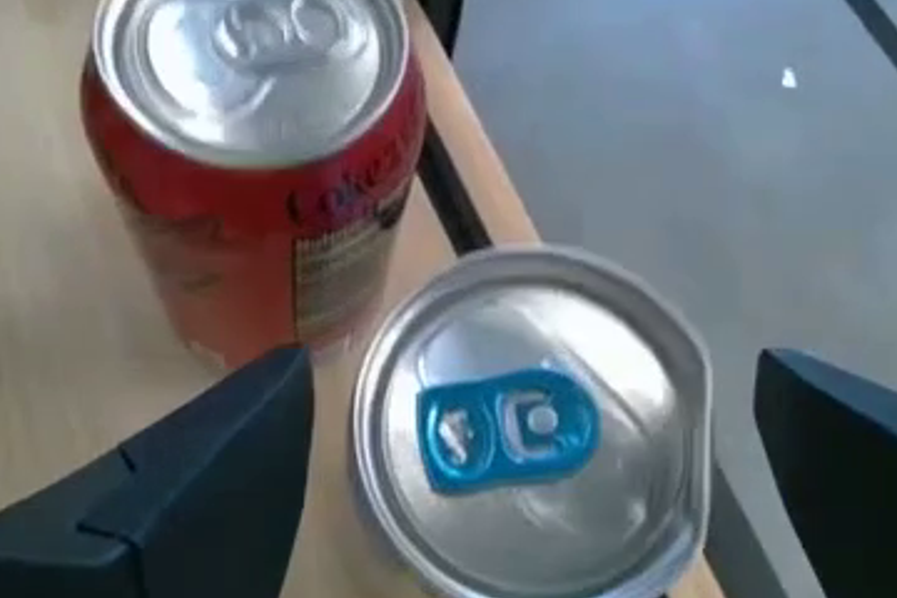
Q1. How far to the side of the end effector does the can at column 531, row 399 lie?
A1. Best guess: 0.003 metres to the left.

